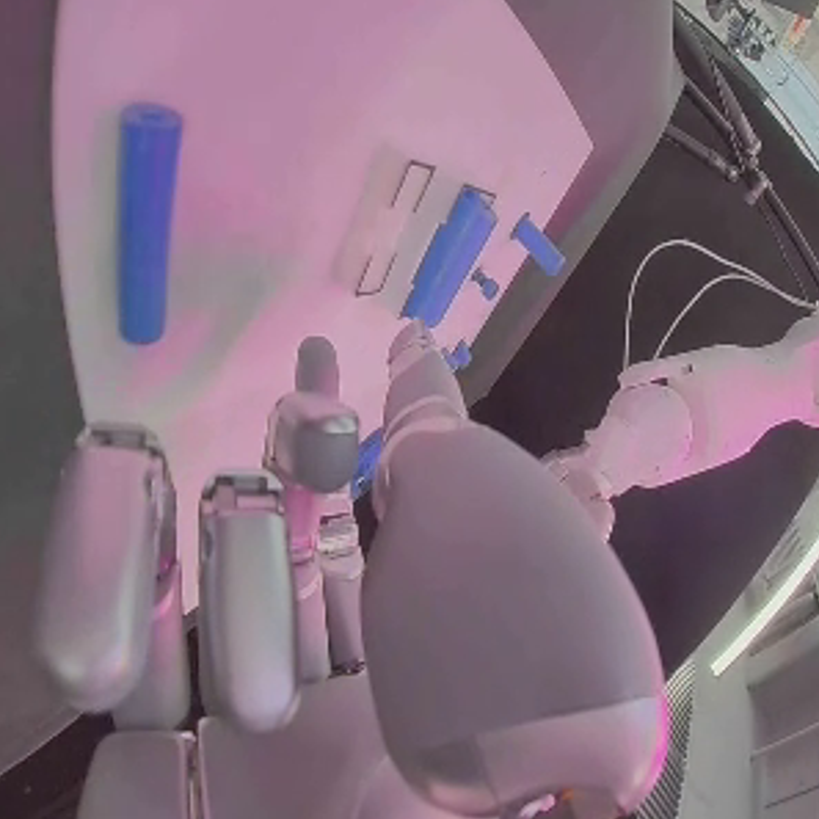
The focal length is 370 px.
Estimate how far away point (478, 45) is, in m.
0.118
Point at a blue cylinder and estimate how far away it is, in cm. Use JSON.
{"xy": [150, 216], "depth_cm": 6.9}
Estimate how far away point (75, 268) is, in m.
0.072
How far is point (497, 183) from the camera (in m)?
0.208
